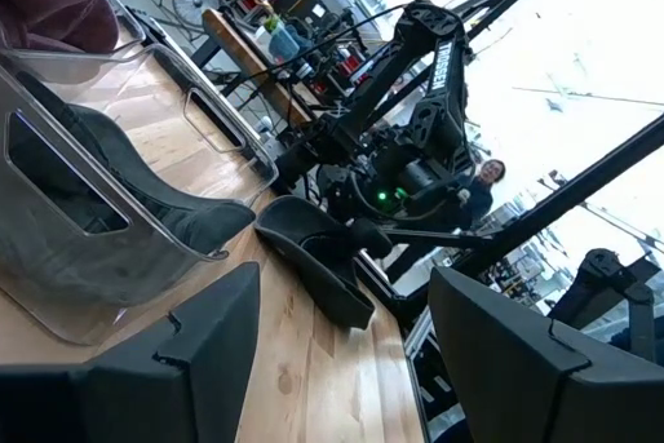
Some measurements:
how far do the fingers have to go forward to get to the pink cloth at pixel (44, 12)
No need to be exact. ~18 centimetres
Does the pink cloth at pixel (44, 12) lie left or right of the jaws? Left
